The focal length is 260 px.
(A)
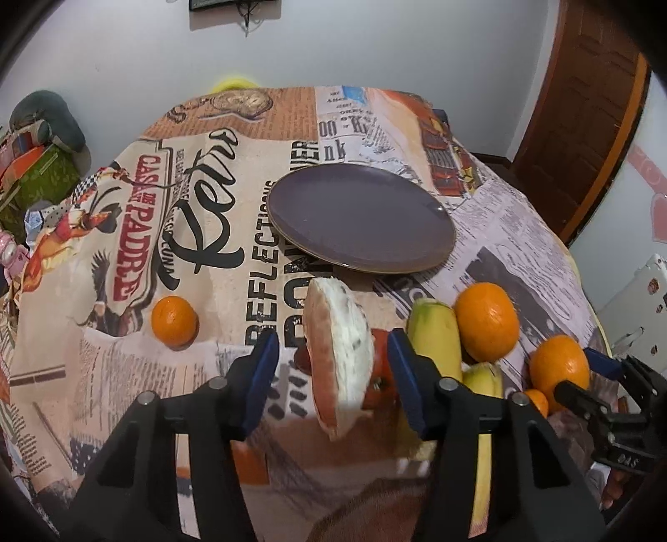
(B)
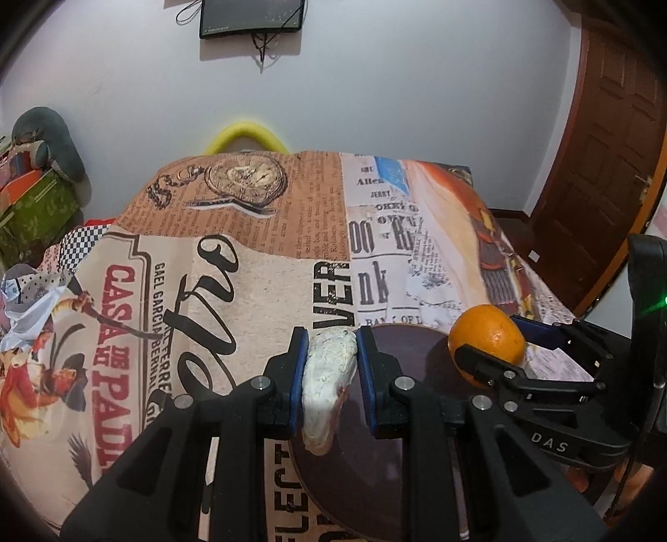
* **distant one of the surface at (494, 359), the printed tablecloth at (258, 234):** the printed tablecloth at (258, 234)
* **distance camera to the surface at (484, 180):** 1433mm
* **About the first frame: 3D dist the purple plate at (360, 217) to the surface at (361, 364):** 178mm
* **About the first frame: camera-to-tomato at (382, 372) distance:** 129mm
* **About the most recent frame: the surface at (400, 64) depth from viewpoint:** 858mm
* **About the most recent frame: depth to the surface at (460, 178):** 451mm
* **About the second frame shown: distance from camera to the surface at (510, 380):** 103mm
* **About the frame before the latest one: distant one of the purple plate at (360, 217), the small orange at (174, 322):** the purple plate
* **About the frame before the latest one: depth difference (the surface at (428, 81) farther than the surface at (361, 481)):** 1015mm
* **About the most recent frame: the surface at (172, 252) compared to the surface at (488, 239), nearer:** the surface at (172, 252)
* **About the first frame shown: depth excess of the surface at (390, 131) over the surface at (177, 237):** 174mm
